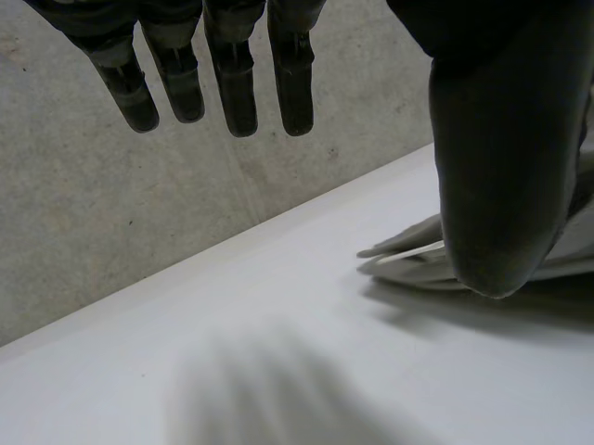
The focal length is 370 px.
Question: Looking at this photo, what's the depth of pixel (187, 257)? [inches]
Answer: The camera is 26.4 inches from pixel (187, 257).

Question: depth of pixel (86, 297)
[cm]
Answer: Pixel (86, 297) sits about 60.8 centimetres away.

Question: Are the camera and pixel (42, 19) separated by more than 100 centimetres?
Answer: no

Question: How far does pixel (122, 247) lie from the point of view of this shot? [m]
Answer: Close to 0.626 metres.

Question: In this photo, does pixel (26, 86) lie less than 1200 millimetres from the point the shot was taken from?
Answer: yes

